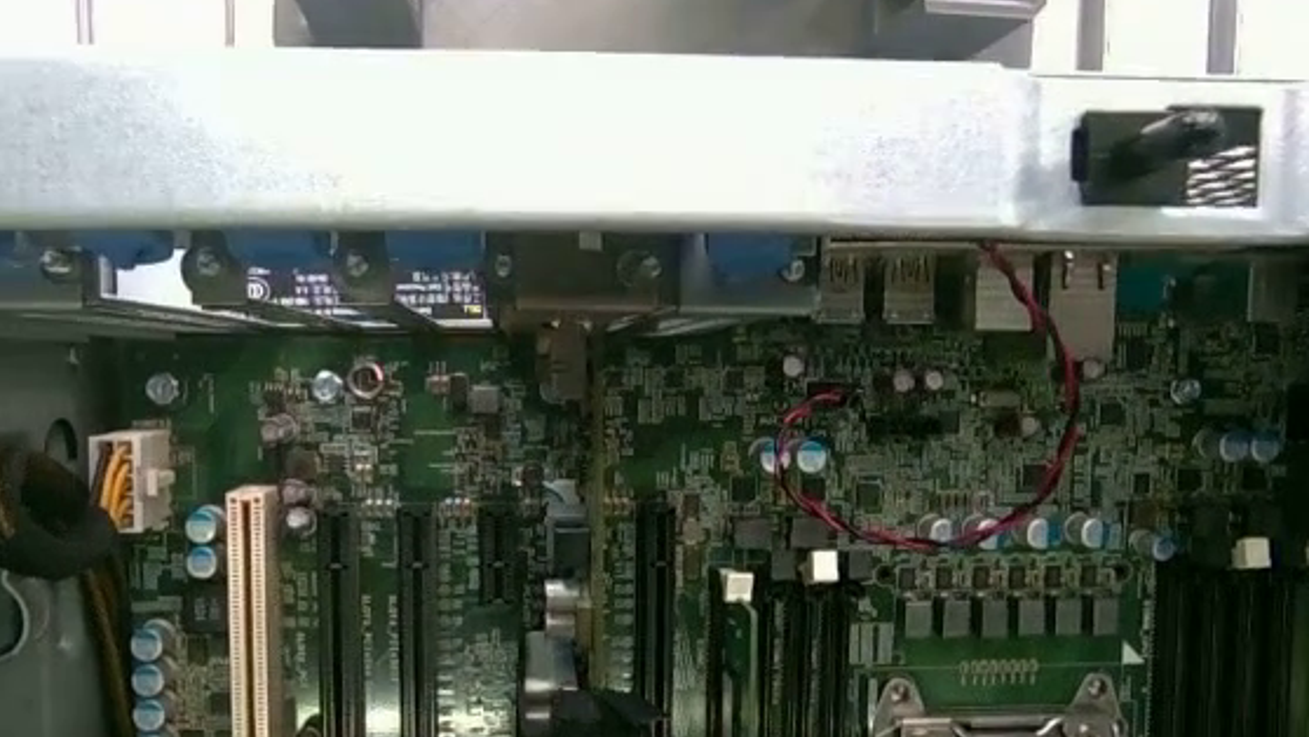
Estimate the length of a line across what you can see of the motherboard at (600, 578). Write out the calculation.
True span ≈ 27.4 cm
Edge pixels: (130, 558), (1157, 602)
Span in the image = √((1157 − 130)² + (602 − 558)²) = 1028 px
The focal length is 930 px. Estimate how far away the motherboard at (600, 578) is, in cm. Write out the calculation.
Depth = focal length × true span ÷ span in the image = 930 × 27.4 ÷ 1028 = 24.8 cm
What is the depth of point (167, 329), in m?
0.201
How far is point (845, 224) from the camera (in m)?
0.089
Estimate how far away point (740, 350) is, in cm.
24.0
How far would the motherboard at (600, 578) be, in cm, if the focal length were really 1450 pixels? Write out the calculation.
Depth = focal length × true span ÷ span in the image = 1450 × 27.4 ÷ 1028 = 38.6 cm
